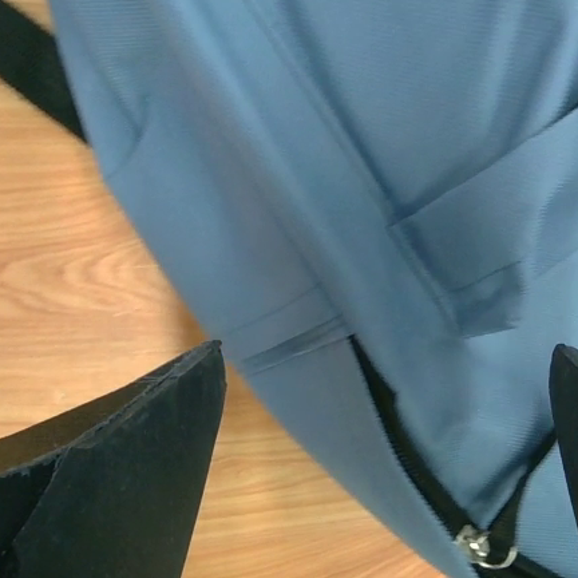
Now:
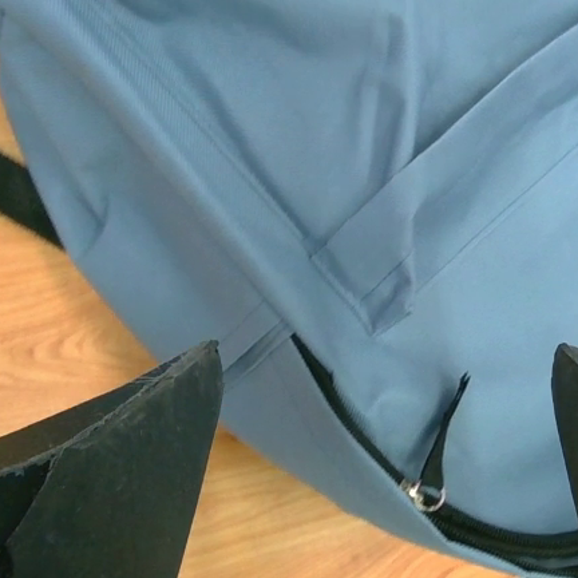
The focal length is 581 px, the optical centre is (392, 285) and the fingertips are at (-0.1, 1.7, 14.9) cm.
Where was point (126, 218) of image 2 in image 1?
[166, 134]
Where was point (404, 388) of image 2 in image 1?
[489, 410]
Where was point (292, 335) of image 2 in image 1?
[350, 336]
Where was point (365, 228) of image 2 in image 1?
[474, 205]
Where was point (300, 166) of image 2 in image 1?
[393, 99]
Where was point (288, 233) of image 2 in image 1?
[364, 190]
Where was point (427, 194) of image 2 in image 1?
[572, 171]
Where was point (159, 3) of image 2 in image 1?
out of view
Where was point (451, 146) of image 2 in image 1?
out of view
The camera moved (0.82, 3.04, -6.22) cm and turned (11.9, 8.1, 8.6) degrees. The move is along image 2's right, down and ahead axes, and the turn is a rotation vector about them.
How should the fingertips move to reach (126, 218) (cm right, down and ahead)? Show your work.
In image 1: (166, 134)
Lens distortion: small
Corrected for the turn = (166, 134) rotated by (-11.9, -8.1, -8.6) degrees = (61, 295)
Disparity in y = 295 − 218 = 77 px
Pixels from centre = 295 − 285 = 10 px
Depth = (focal length × move down − pixels from centre × move ahead) / disparity = (581 × 3.04 − 10 × (-6.22)) / 77 = (1766.24 − (-62.2)) / 77 = 1828.44 / 77 = 23.7 cm
Right of the camera = (x − centre x) × depth / focal length = (126 − 392) × 23.7 / 581 = -10.9 cm
Down from the camera = (y − centre y) × depth / focal length = (218 − 285) × 23.7 / 581 = -2.7 cm
Offset = (right, down, depth) − fingertips = (-10.9, -2.7, 23.7) − (-0.1, 1.7, 14.9) = (-10.8, -4.4, 8.8) cm
Between the fingers? no
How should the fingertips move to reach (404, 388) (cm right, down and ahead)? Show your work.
In image 1: (489, 410)
Lens distortion: small
Corrected for the turn = (489, 410) rotated by (-11.9, -8.1, -8.6) degrees = (437, 530)
Disparity in y = 530 − 388 = 142 px
Pixels from centre = 530 − 285 = 245 px
Depth = (focal length × move down − pixels from centre × move ahead) / disparity = (581 × 3.04 − 245 × (-6.22)) / 142 = (1766.24 − (-1523.9)) / 142 = 3290.14 / 142 = 23.2 cm
Right of the camera = (x − centre x) × depth / focal length = (404 − 392) × 23.2 / 581 = 0.5 cm
Down from the camera = (y − centre y) × depth / focal length = (388 − 285) × 23.2 / 581 = 4.1 cm
Offset = (right, down, depth) − fingertips = (0.5, 4.1, 23.2) − (-0.1, 1.7, 14.9) = (0.6, 2.4, 8.3) cm
Between the fingers? no
